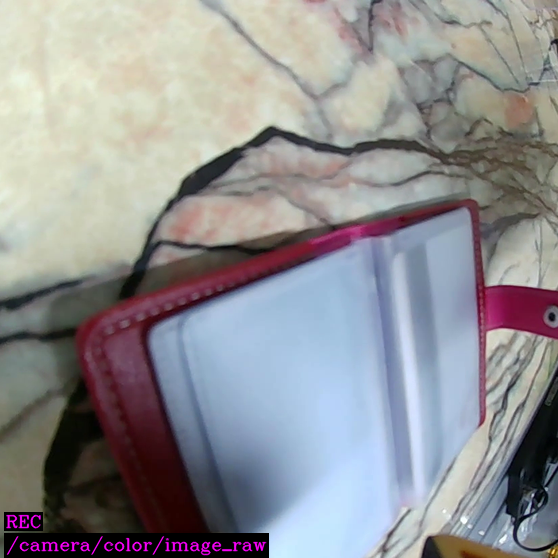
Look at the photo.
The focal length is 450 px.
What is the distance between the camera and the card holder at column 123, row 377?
~7.1 cm
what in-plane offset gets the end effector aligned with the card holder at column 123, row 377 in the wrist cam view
3.1 cm left, then 4.3 cm up
